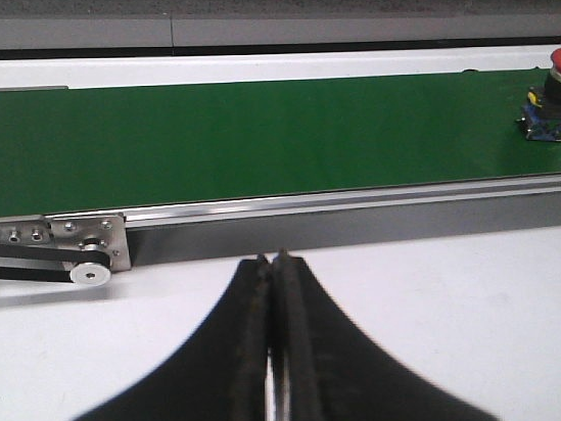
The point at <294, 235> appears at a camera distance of 0.45 m.
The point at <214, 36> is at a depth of 0.61 m.
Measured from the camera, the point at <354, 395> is 0.07 m away.
